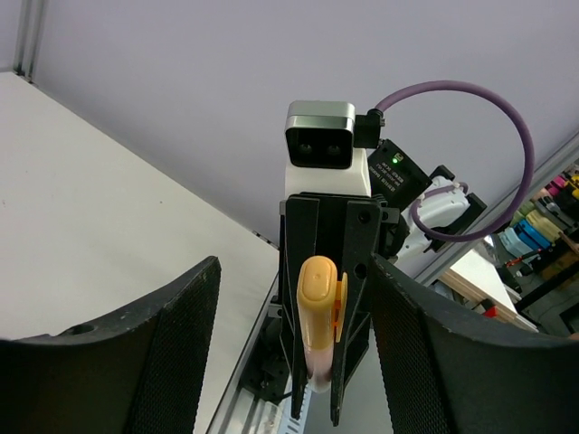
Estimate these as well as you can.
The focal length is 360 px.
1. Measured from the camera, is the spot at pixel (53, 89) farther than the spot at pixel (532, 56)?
Yes.
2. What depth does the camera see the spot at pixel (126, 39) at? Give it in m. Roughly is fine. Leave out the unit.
0.73
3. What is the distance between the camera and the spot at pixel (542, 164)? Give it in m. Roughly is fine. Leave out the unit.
0.65
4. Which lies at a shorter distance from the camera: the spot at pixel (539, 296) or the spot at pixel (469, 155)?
spot at pixel (469, 155)
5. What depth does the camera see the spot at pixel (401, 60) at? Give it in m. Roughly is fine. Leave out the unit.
0.64
